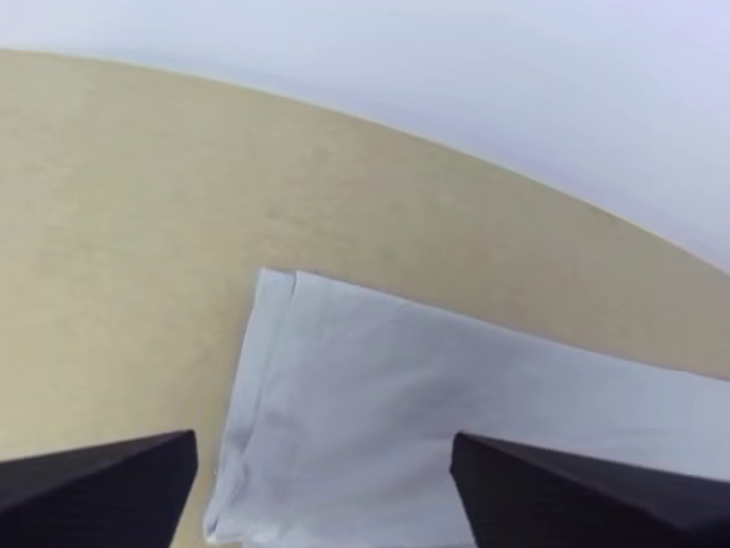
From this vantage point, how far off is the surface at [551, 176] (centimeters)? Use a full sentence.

The z-distance from the camera to the surface at [551, 176] is 48.3 cm.

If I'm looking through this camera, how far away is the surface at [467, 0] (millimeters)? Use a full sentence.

Measured from the camera, the surface at [467, 0] is 349 mm away.

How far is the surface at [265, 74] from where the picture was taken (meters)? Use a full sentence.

The distance from the camera to the surface at [265, 74] is 0.392 m.

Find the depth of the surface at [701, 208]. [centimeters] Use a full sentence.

In camera coordinates, the surface at [701, 208] has a depth of 51.4 cm.

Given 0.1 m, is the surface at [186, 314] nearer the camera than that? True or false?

False

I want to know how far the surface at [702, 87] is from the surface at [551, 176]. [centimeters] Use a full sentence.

A straight line from the surface at [702, 87] to the surface at [551, 176] would be 19.2 cm long.

